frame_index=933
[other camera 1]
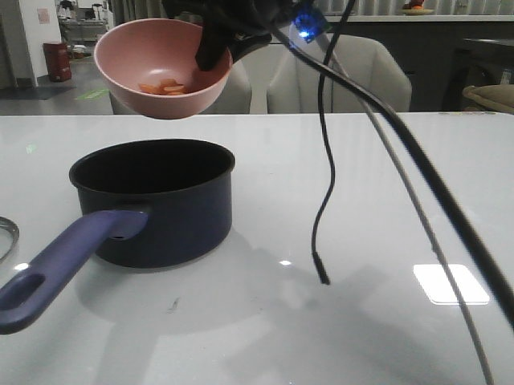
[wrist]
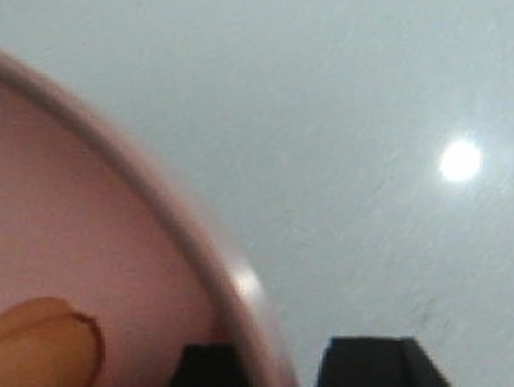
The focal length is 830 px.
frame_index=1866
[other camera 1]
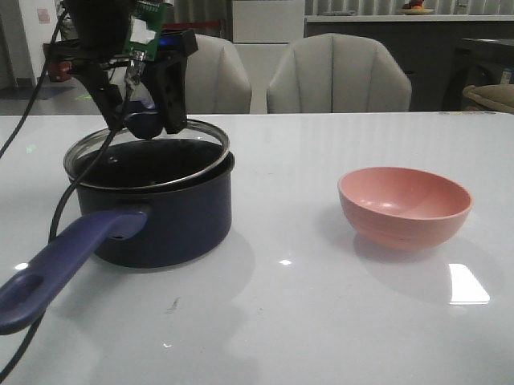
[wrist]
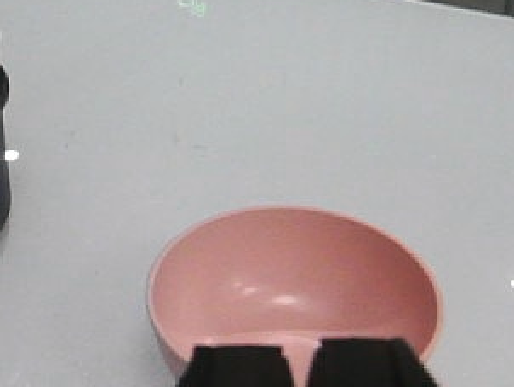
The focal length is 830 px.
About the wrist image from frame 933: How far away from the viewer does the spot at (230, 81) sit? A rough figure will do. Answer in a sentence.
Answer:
I'd estimate 37 centimeters.
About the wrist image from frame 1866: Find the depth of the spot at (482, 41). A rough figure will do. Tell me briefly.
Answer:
80 centimeters from the camera.
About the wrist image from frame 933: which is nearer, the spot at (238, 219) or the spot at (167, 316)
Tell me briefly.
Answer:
Looks like the spot at (167, 316).
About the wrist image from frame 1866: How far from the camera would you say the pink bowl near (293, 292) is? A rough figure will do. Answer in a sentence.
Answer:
Its depth is about 45 centimeters.
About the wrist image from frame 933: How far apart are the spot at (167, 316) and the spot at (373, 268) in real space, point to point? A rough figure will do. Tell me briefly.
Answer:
Somewhere around 19 centimeters.
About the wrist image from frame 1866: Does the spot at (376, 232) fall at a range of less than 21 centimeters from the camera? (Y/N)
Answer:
N.
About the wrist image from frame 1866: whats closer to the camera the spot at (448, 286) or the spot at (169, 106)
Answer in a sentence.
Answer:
I'd say the spot at (448, 286).
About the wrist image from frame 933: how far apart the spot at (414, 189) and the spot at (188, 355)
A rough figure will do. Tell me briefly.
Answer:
24 centimeters
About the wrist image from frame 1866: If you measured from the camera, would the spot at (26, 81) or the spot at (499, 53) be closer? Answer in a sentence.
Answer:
The spot at (26, 81) is nearer the lens.
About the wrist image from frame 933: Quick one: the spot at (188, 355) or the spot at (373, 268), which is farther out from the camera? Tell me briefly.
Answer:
The spot at (373, 268), by depth.
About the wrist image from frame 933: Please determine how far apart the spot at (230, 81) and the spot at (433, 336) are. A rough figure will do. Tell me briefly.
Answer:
roughly 14 centimeters
